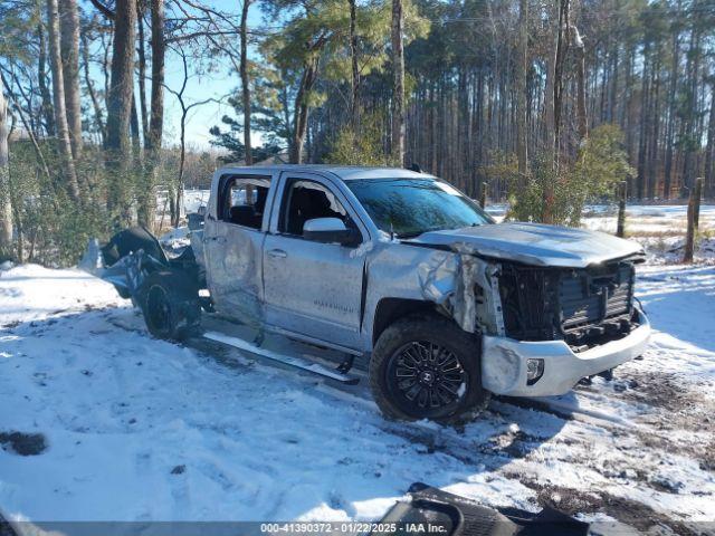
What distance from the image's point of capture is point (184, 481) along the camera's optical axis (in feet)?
11.3

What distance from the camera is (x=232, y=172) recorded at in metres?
6.05

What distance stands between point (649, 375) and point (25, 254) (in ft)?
35.6

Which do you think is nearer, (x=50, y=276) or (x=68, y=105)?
(x=50, y=276)

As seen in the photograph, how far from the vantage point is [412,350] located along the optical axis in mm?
4285

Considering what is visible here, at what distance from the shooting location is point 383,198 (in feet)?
16.5

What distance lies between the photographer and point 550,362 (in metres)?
3.80

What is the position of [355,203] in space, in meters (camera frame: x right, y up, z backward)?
(-0.01, 0.54, -4.79)

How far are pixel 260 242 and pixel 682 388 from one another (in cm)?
415

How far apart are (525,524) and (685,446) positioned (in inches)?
71.1

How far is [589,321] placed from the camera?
4.35m

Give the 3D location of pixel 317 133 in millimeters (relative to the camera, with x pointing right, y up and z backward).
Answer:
(-3006, 10202, -43344)

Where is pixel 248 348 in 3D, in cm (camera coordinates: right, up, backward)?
(-104, -77, -545)

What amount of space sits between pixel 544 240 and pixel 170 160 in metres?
10.7

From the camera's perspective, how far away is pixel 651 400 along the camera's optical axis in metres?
4.96

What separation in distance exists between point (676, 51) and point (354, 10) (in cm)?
4056

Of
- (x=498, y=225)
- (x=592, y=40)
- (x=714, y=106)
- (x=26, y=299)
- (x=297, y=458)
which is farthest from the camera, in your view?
(x=714, y=106)

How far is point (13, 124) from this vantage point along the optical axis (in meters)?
25.0

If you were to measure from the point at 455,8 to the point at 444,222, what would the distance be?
116ft

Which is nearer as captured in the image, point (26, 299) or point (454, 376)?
point (454, 376)

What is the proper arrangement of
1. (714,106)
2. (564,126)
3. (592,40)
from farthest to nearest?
(714,106), (592,40), (564,126)

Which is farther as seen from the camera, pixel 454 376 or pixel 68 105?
pixel 68 105

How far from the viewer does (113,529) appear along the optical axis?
2.98 metres
